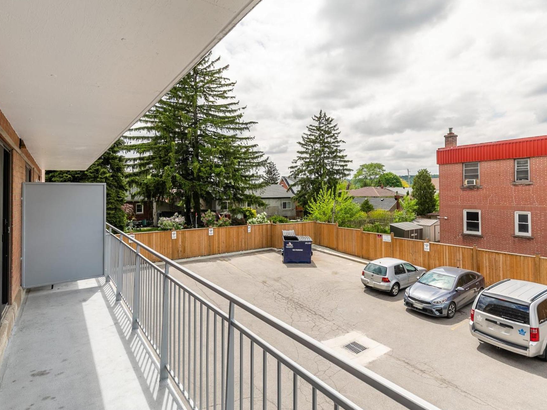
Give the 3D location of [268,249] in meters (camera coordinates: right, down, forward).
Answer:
(-0.26, 2.47, 16.61)

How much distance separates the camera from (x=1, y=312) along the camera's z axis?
4.10 metres

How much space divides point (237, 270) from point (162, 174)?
1081cm

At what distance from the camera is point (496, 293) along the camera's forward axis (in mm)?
6181

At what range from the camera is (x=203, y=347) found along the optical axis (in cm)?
585

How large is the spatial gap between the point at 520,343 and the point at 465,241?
37.0 feet

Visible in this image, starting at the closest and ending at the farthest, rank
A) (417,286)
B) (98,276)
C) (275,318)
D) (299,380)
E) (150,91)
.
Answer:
1. (275,318)
2. (150,91)
3. (299,380)
4. (98,276)
5. (417,286)

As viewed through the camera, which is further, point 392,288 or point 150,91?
point 392,288

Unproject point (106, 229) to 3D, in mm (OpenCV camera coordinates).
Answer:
(-3733, 549, 6897)

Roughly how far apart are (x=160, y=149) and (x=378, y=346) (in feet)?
60.6

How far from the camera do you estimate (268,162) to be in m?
25.0

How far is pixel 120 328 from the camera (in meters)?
4.31

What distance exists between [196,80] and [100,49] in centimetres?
2112

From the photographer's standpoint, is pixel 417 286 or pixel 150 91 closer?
pixel 150 91

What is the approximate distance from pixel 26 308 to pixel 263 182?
18.7 meters

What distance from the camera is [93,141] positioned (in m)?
5.17

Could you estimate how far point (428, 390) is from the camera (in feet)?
15.4

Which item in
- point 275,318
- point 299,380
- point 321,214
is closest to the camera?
point 275,318

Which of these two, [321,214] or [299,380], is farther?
[321,214]

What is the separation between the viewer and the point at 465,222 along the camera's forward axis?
15354 millimetres

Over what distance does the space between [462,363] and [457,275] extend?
3.36 metres

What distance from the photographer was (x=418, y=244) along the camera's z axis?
12.0 metres

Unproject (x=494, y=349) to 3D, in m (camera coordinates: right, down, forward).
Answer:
(4.66, 3.05, 6.14)
